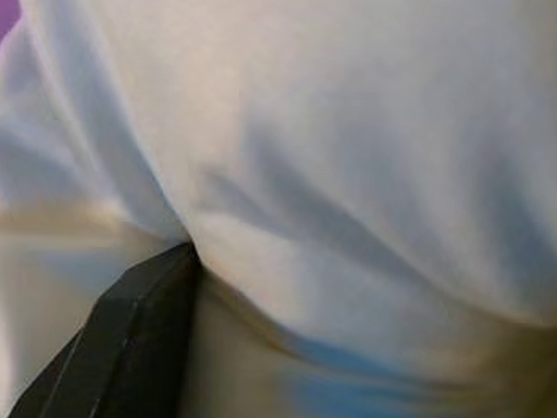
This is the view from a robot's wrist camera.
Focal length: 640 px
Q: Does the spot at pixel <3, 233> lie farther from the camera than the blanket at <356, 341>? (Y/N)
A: Y
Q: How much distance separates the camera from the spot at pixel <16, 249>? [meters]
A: 0.111 m
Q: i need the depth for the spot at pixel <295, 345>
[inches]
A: 3.5 in
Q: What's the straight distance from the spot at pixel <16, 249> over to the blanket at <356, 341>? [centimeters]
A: 6.2 cm
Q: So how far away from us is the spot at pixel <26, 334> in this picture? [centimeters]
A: 11.0 cm
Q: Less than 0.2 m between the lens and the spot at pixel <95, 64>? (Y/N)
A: Y
